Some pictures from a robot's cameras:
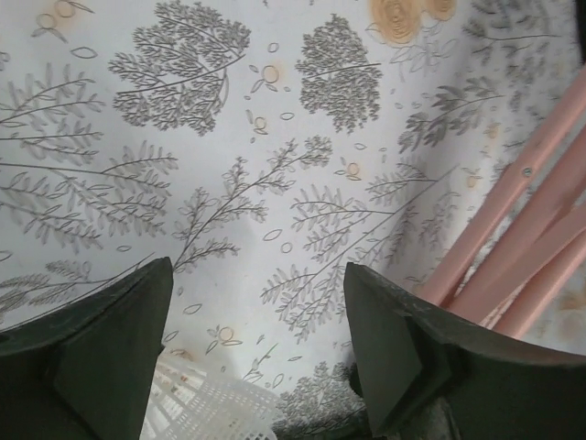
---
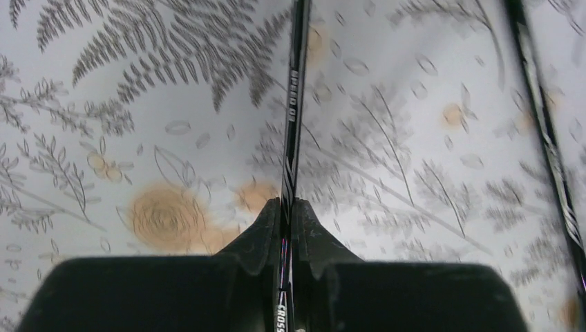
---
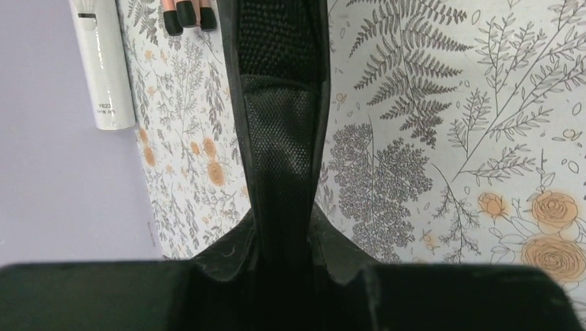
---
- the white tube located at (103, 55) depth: 52.6 cm
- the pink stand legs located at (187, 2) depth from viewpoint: 35.0 cm
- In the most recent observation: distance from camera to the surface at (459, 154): 26.5 cm
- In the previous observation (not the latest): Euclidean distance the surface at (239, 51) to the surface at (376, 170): 8.9 cm
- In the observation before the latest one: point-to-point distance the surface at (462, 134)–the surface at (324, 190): 7.6 cm
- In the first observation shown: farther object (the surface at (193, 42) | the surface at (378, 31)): the surface at (378, 31)
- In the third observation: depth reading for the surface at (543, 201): 23.7 cm
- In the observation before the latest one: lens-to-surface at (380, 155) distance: 15.3 cm
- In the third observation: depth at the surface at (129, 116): 58.6 cm
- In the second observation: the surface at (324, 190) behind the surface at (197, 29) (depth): 3.2 cm
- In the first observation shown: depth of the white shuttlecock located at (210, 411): 19.8 cm
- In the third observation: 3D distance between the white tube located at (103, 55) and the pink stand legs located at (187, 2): 26.2 cm
